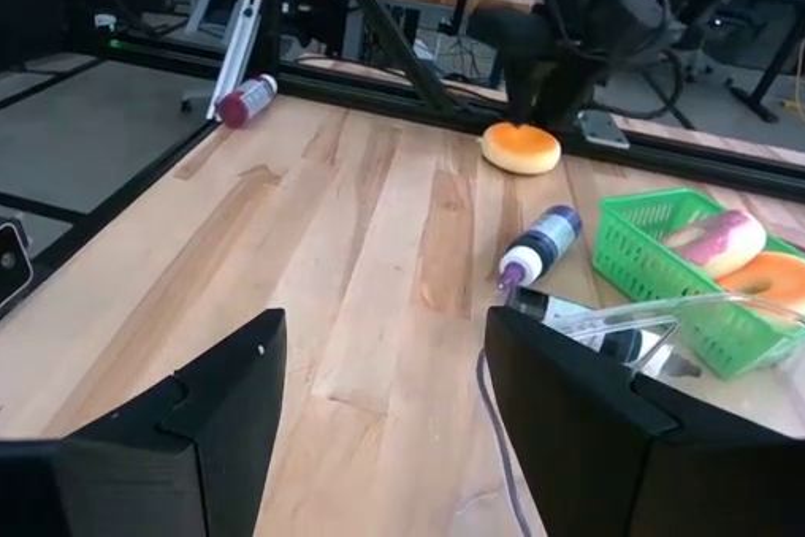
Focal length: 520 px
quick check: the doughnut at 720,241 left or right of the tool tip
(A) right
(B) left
A
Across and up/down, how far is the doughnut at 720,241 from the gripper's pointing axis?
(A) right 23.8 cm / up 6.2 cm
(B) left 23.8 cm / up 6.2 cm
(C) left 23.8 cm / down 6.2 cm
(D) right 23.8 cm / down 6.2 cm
D
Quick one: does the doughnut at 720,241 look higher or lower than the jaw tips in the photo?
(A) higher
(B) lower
A
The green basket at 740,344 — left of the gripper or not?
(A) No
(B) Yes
A
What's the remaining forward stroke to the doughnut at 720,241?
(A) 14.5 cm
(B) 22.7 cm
B
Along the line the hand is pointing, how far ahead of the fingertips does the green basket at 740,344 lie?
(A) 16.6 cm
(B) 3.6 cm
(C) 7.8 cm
A
